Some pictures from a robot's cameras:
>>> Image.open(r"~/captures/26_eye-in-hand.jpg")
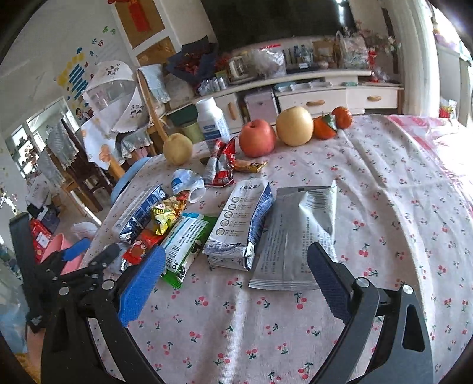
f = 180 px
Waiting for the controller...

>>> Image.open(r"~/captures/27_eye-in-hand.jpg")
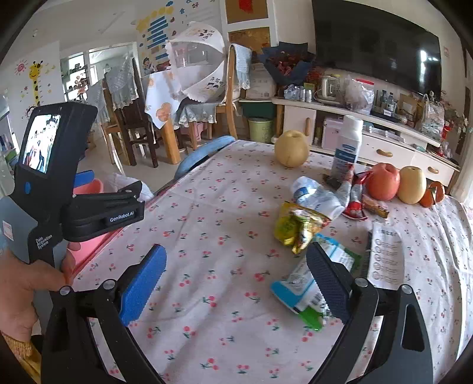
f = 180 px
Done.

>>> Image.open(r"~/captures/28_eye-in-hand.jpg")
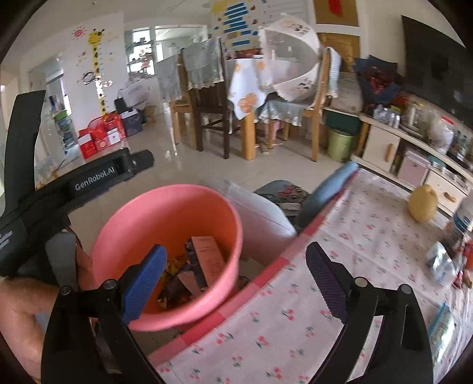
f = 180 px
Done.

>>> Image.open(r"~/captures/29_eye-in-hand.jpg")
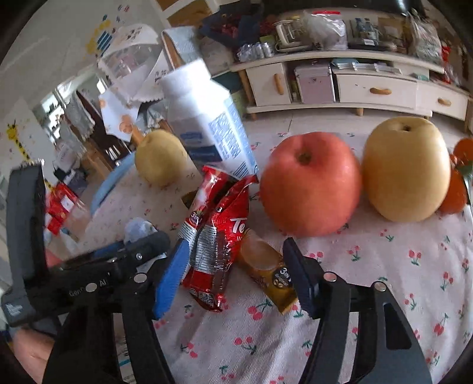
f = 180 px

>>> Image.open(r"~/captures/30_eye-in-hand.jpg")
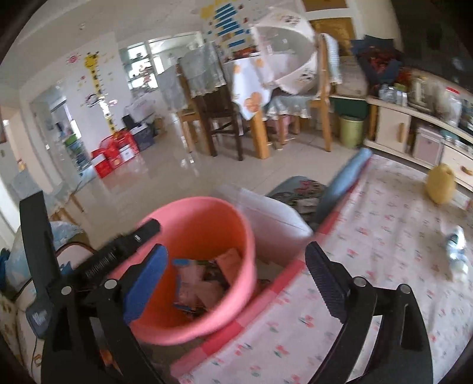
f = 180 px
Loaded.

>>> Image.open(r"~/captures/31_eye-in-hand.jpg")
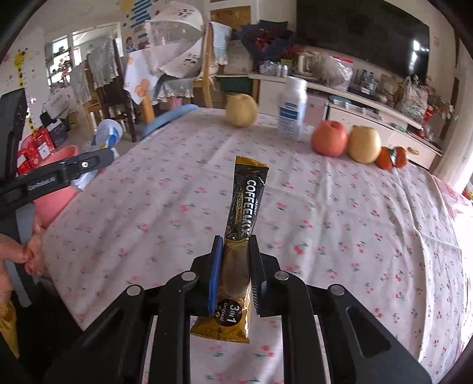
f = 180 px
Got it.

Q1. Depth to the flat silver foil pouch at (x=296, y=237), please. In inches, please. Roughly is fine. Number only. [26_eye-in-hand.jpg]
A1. 7

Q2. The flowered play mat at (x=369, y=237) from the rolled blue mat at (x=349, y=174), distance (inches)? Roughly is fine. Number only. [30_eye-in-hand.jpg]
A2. 6

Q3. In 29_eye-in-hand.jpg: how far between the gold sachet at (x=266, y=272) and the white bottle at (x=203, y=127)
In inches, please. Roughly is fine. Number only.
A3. 5

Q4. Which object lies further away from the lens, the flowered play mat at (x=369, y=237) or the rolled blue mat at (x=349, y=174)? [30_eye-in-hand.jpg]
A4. rolled blue mat

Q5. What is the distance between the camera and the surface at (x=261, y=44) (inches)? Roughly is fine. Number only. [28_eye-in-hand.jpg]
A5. 32

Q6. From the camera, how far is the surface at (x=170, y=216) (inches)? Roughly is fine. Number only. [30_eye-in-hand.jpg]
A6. 12

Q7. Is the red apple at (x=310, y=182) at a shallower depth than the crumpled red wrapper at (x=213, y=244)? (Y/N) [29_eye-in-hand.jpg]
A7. Y

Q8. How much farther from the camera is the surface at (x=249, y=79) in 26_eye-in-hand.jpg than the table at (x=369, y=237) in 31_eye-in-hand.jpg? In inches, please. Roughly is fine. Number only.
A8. 37

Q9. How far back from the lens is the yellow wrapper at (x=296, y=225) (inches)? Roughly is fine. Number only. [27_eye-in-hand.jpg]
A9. 9

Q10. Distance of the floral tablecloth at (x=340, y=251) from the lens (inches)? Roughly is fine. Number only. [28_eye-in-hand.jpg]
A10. 9

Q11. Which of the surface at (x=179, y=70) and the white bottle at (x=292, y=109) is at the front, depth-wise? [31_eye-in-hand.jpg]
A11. white bottle at (x=292, y=109)

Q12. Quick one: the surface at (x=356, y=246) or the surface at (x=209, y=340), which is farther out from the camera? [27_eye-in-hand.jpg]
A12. surface at (x=356, y=246)

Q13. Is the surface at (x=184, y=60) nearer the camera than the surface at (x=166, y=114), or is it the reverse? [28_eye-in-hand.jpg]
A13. surface at (x=184, y=60)

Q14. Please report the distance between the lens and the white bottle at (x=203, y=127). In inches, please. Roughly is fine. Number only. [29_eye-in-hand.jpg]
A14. 5

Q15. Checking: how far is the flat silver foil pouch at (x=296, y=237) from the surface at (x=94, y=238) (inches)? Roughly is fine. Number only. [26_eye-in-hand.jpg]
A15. 18

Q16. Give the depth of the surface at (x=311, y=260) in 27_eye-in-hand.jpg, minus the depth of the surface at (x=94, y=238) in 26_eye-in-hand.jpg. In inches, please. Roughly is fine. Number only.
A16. -10

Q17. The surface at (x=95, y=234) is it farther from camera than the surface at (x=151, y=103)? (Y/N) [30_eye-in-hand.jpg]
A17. N

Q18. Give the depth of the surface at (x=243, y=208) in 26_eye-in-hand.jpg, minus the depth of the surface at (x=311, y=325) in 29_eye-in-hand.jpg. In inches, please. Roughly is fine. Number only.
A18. 6

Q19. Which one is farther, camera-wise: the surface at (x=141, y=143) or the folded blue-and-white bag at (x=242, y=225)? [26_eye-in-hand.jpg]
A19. surface at (x=141, y=143)

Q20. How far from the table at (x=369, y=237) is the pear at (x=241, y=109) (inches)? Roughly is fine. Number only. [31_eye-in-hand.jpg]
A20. 14

